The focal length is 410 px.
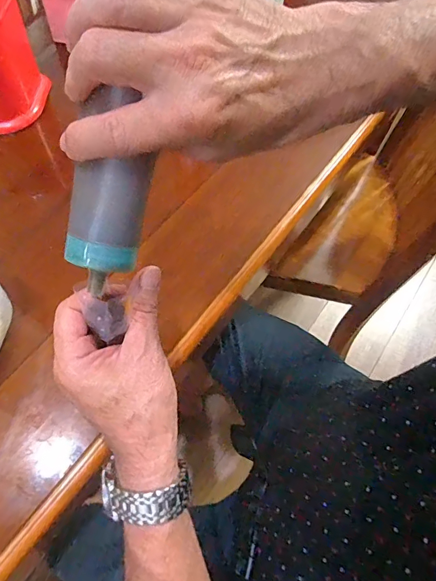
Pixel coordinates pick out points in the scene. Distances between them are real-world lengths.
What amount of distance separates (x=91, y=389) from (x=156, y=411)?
4.5cm

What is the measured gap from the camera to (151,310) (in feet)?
0.92

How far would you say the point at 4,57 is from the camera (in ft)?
1.68

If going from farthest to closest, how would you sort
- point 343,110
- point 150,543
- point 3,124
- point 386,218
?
point 386,218 > point 3,124 > point 150,543 > point 343,110

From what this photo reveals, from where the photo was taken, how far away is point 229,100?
185 millimetres

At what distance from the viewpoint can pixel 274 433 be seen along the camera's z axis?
1.465ft

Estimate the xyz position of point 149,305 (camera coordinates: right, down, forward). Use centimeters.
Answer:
(-4.9, 0.9, 28.1)

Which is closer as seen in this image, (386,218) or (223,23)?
(223,23)

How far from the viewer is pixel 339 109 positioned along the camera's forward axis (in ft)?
0.72

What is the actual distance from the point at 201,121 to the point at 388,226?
0.79m

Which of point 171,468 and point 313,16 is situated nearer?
point 313,16

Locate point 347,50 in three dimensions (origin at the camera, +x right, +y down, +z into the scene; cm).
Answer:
(6.4, -12.1, 20.4)

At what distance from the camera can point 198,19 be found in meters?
0.17

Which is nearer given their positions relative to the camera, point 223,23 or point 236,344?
point 223,23

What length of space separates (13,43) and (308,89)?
507 millimetres

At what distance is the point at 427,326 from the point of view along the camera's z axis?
129.9 cm

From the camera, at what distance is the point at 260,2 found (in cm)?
19.1

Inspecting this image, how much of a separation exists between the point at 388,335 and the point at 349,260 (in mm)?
536

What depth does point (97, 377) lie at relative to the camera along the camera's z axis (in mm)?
263

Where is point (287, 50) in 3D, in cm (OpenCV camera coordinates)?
(3.3, -11.6, 19.3)

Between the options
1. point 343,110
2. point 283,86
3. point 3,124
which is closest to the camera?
point 283,86

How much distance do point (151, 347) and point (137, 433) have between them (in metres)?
0.06

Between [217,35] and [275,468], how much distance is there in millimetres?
349
